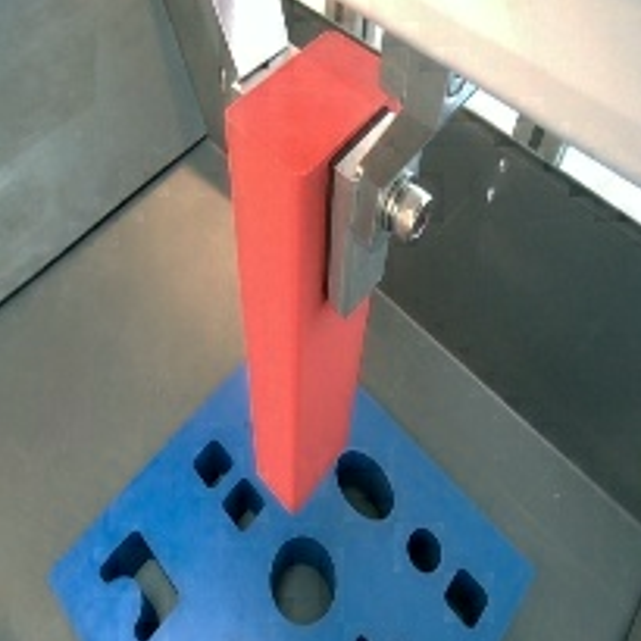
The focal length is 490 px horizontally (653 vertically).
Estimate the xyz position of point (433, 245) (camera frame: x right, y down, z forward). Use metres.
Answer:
(0.097, -0.048, 0.433)

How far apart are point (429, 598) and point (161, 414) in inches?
9.55

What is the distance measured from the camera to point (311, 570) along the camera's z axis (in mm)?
355

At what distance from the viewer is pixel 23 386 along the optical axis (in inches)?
16.38

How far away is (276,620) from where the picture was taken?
0.299 meters

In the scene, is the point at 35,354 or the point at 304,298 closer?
the point at 304,298

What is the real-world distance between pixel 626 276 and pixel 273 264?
0.988 feet

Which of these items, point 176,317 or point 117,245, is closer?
point 176,317

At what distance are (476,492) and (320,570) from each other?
14.0 cm

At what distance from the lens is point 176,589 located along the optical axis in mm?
303

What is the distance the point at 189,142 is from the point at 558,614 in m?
0.499

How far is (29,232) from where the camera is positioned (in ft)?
1.526

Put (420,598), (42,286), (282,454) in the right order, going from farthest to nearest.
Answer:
(42,286)
(420,598)
(282,454)

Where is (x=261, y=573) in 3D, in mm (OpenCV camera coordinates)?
(-39, 124, 311)

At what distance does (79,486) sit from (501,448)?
0.351 metres

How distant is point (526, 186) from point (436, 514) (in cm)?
18.7

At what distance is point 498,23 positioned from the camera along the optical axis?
7.1cm

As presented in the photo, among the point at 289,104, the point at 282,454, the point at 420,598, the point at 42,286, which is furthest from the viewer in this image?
the point at 42,286

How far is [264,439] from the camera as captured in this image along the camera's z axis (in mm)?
196

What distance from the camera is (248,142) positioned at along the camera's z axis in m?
0.113

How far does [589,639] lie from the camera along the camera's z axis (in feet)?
1.162

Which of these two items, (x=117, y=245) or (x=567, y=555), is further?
(x=117, y=245)

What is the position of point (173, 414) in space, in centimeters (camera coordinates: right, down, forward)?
(-12.8, 6.1, 41.3)
